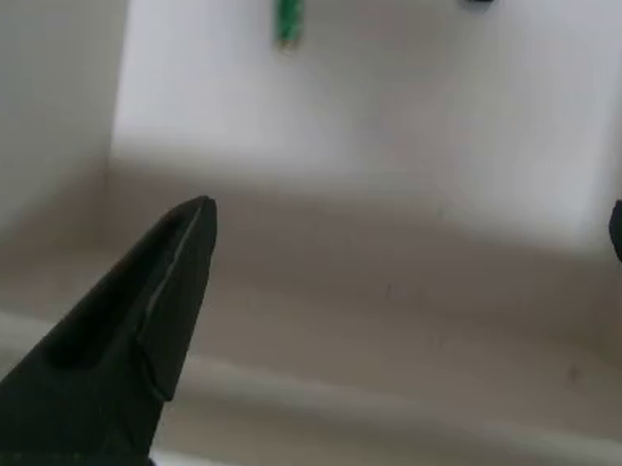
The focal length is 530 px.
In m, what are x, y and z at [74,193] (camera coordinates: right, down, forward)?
(-0.135, -0.023, 0.323)

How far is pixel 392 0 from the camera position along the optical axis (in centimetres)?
33.4

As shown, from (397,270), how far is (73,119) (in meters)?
0.21

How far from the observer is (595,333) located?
1.112ft

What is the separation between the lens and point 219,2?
0.34m

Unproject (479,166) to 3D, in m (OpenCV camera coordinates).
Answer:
(0.112, -0.044, 0.338)

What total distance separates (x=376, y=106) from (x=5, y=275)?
0.749 ft

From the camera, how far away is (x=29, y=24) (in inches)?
10.13

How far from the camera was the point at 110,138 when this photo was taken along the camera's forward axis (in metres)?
0.35

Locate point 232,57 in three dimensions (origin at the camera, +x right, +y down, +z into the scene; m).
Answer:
(-0.050, -0.114, 0.348)

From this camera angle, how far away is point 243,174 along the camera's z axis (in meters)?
0.36

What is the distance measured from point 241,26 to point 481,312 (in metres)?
0.25

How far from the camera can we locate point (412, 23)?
33.4 centimetres

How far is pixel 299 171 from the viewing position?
354mm

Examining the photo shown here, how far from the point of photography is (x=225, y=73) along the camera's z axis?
0.35 meters

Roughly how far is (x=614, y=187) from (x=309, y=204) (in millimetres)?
203

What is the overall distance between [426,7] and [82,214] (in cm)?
25.1

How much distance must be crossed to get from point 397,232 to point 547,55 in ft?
0.50
